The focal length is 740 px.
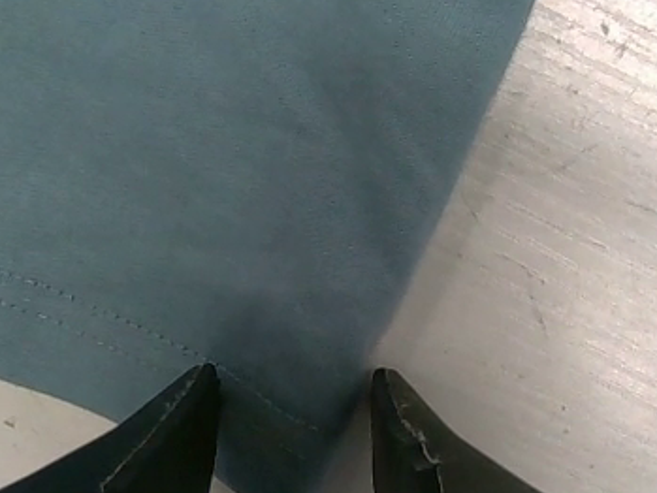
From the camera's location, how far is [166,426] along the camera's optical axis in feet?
0.356

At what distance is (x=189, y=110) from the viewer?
14.4 centimetres

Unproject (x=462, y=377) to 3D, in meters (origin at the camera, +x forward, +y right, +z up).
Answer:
(0.144, 0.026, -0.026)

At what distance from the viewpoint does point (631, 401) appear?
0.137m

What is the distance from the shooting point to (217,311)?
149 millimetres

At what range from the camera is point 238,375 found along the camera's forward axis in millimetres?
151

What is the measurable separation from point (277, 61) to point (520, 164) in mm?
48

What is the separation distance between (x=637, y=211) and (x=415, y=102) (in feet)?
0.144

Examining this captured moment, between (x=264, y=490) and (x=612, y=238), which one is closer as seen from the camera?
(x=612, y=238)

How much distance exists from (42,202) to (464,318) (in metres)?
0.089

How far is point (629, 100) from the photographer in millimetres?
129

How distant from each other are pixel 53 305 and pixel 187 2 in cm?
6.8

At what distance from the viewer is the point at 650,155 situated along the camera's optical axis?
0.426ft

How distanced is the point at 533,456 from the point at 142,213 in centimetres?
9.2

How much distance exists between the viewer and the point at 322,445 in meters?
0.151

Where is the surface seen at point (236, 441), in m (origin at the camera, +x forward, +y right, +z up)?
(0.155, -0.020, -0.042)

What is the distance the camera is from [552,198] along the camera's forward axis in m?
0.135

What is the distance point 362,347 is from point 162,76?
6.5 centimetres

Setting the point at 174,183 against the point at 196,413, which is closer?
the point at 196,413

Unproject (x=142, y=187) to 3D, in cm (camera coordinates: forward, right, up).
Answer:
(14.8, -3.7, 1.2)

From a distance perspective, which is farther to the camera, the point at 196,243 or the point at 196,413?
the point at 196,243
